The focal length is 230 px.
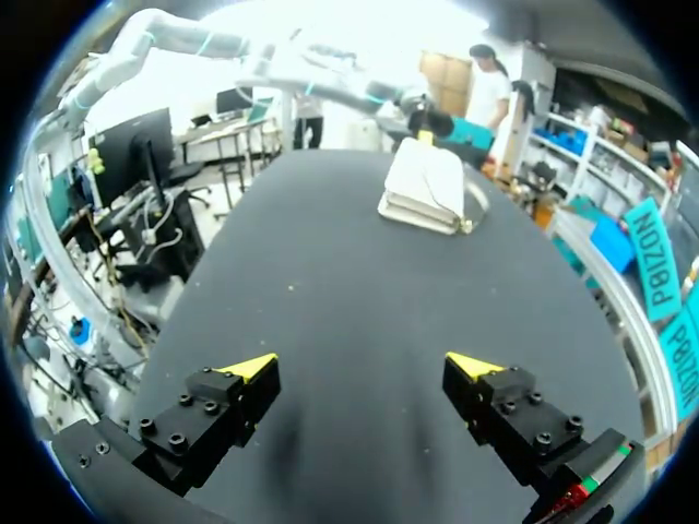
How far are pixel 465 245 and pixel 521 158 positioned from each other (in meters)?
3.429

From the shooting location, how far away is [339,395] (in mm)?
173

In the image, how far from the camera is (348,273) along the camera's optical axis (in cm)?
28.1

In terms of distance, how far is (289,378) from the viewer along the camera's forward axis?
0.180 meters

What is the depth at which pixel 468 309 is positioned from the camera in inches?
9.94

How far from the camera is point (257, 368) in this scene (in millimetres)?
92

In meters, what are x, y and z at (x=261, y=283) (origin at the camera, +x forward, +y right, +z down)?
(0.257, -0.118, 0.014)

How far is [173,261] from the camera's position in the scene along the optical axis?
940 millimetres

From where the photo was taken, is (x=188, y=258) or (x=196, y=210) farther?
(x=196, y=210)

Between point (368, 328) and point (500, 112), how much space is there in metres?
1.996

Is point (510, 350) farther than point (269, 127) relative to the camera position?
No

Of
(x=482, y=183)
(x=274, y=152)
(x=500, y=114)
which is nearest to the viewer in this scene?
(x=482, y=183)

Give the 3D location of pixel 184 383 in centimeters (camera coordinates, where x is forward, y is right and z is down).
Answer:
(15.3, -16.8, 10.6)

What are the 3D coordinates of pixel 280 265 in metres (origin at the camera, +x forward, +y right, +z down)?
(0.281, -0.102, -0.007)

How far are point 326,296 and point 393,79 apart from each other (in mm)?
662

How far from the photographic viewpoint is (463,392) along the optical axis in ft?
0.266

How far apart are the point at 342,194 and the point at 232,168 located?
311.9cm

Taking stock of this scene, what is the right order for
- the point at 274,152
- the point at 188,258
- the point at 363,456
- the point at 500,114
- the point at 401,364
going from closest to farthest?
the point at 363,456, the point at 401,364, the point at 188,258, the point at 500,114, the point at 274,152

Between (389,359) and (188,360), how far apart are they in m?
0.200

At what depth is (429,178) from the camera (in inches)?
14.12

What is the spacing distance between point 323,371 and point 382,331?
7.1cm

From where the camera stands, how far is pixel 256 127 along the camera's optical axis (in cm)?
148.4

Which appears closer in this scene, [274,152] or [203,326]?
[203,326]
